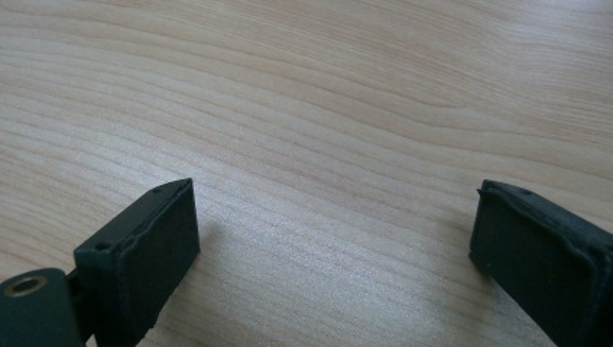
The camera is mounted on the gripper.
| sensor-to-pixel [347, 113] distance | 124 millimeters |
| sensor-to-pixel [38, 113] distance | 125 millimeters |
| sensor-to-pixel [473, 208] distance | 106 millimeters |
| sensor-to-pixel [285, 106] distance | 126 millimeters |
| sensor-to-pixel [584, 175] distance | 111 millimeters |
